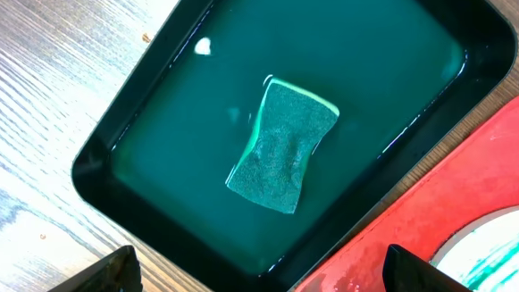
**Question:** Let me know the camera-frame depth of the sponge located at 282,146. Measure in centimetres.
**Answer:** 21.2

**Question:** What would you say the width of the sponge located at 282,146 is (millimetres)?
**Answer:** 47

